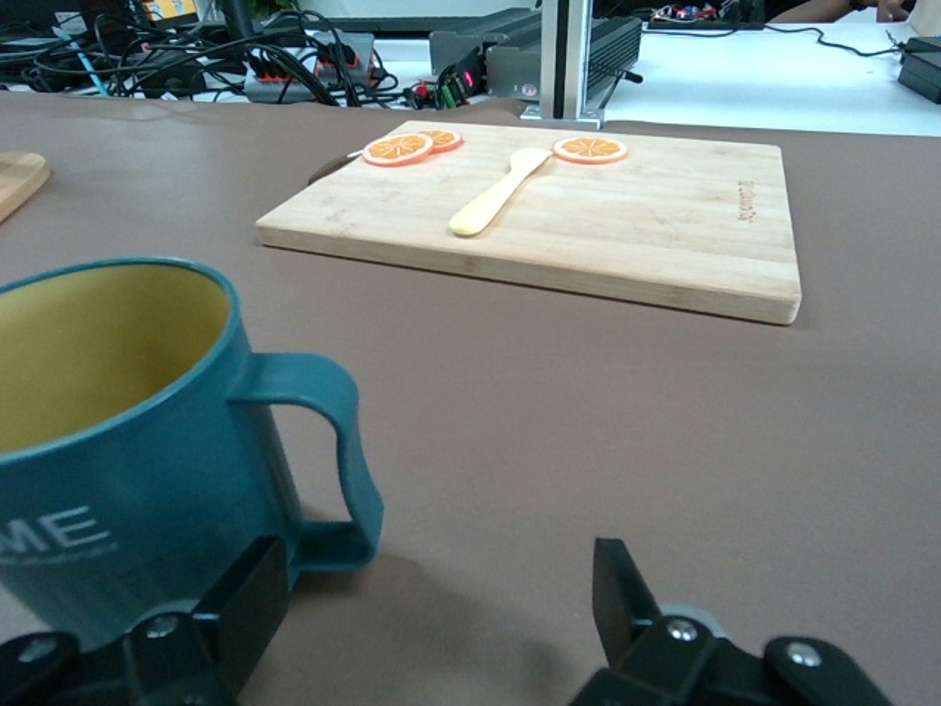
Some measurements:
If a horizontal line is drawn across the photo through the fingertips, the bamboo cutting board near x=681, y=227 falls above it.
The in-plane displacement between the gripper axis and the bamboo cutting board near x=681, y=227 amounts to 13.6cm right and 12.6cm up.
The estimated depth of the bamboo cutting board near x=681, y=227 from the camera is 34.6cm.
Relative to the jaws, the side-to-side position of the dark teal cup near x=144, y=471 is 5.9cm left.
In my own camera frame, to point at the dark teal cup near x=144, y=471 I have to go up.
